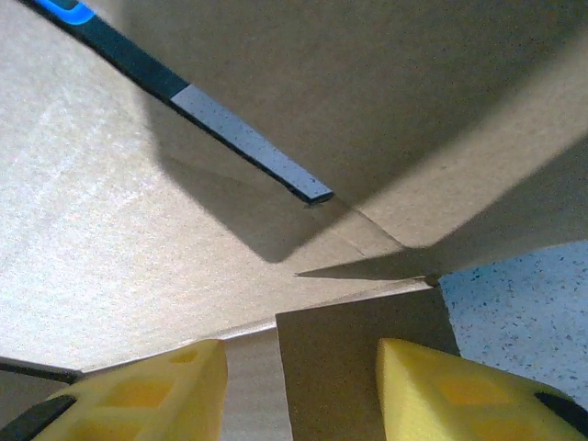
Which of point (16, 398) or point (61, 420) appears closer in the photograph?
point (61, 420)

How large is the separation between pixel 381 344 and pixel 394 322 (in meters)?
0.02

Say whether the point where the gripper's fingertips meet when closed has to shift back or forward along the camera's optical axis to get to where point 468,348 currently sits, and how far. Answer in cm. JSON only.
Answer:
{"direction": "forward", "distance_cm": 17.0}

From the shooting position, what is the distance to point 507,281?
0.26m

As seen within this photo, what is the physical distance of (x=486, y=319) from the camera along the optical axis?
0.26m

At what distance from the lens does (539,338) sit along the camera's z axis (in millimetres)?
241

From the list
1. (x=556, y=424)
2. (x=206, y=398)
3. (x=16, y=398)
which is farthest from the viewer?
(x=16, y=398)

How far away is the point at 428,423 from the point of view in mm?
60

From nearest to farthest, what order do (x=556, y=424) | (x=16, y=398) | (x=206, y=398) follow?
(x=556, y=424), (x=206, y=398), (x=16, y=398)

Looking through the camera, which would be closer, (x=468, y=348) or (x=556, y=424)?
(x=556, y=424)

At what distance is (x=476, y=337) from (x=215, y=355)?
23.8 cm

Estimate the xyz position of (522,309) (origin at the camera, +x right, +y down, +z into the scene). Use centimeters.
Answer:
(15.8, 5.9, 24.9)

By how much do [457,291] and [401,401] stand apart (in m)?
0.23

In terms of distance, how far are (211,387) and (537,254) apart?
0.25 m

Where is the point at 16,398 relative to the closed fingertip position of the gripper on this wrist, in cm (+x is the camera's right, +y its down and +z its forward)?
(-18.1, 7.8, 13.7)

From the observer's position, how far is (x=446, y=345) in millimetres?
99

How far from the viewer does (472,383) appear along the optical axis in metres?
0.07

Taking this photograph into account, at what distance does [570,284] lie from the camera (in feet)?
0.78

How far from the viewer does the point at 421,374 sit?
0.07 m

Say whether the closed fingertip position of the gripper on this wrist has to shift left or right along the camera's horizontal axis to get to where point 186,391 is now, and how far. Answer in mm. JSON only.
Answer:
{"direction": "left", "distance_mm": 22}

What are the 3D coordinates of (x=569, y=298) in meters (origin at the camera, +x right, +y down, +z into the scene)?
(0.181, 0.049, 0.236)

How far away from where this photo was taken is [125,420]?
2.32 inches

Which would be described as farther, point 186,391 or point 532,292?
point 532,292

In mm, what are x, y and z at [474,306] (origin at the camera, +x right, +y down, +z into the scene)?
(133, 61, 265)

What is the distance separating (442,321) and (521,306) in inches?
7.52

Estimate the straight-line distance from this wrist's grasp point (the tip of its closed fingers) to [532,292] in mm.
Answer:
225

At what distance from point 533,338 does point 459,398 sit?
217mm
